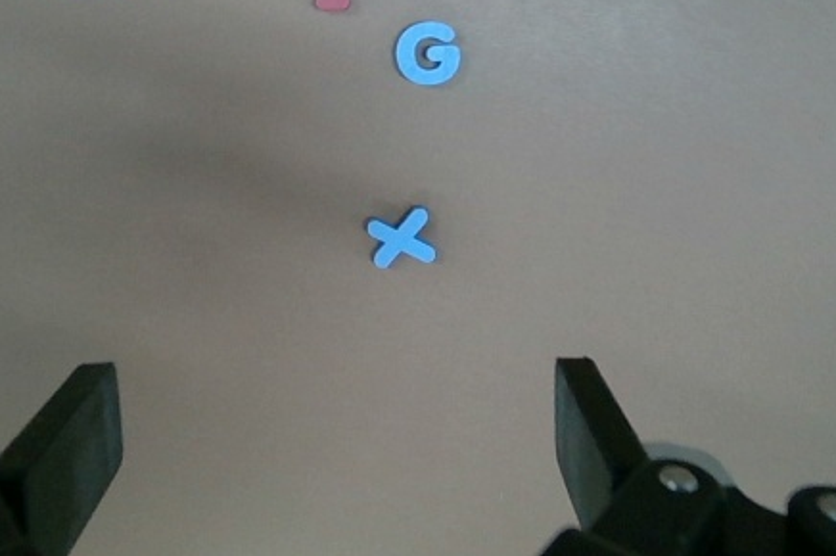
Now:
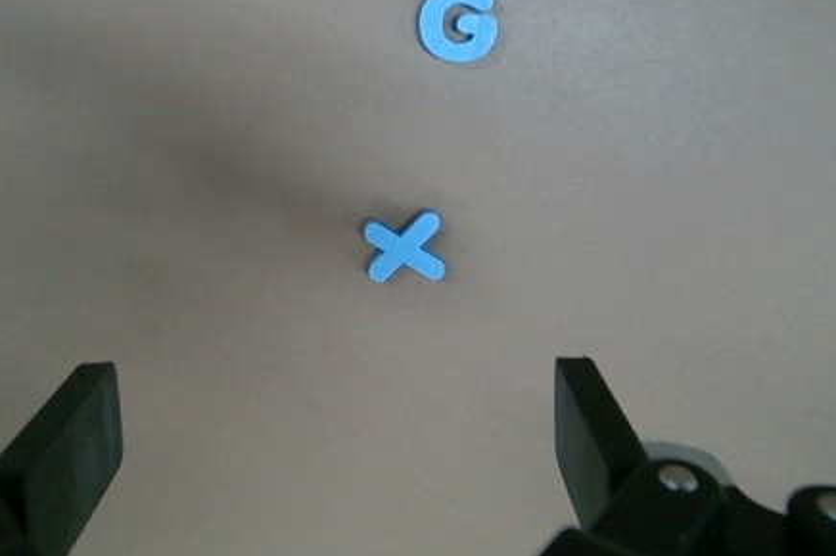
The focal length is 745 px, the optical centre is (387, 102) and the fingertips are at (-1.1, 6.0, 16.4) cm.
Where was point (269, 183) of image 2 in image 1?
[285, 195]
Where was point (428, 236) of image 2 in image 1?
[419, 227]
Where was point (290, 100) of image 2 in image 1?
[297, 127]
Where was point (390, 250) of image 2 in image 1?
[389, 241]
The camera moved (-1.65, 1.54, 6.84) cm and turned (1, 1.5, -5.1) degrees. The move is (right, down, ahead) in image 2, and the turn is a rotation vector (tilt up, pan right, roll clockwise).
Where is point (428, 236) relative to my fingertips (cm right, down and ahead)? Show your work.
Match in image 1: (419, 227)
Lens distortion: small
With the camera's turn undone = (419, 227) rotated by (-1, -1.5, 5.1) degrees = (388, 242)
Shift in x = 388 − 428 = -40 px
Pixels from centre = 388 − 387 = 1 px
Depth = (focal length × move right − pixels from centre × move ahead) / shift = (745 × (-1.65) − 1 × 6.84) / (-40) = (-1229.25 − 6.84) / (-40) = -1236.09 / (-40) = 30.9 cm
Right of the camera = (x − centre x) × depth / focal length = (428 − 387) × 30.9 / 745 = 1.7 cm
Down from the camera = (y − centre y) × depth / focal length = (236 − 102) × 30.9 / 745 = 5.6 cm
Offset = (right, down, depth) − fingertips = (1.7, 5.6, 30.9) − (-1.1, 6.0, 16.4) = (2.8, -0.4, 14.5) cm
If I closed now, would that point be between the fingertips? no
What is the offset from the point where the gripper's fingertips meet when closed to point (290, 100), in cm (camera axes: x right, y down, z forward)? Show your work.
Match in image 1: (297, 127)
Lens distortion: small
With the camera's turn undone = (297, 127) rotated by (-1, -1.5, 5.1) degrees = (275, 131)
Shift in y = 131 − 100 = 31 px
Pixels from centre = 131 − 102 = 29 px
Depth = (focal length × move down − pixels from centre × move ahead) / shift = (745 × 1.54 − 29 × 6.84) / 31 = (1147.3 − 198.36) / 31 = 948.94 / 31 = 30.6 cm
Right of the camera = (x − centre x) × depth / focal length = (290 − 387) × 30.6 / 745 = -4.0 cm
Down from the camera = (y − centre y) × depth / focal length = (100 − 102) × 30.6 / 745 = -0.1 cm
Offset = (right, down, depth) − fingertips = (-4.0, -0.1, 30.6) − (-1.1, 6.0, 16.4) = (-2.9, -6.1, 14.2) cm
If I closed now, would that point be between the fingertips? no
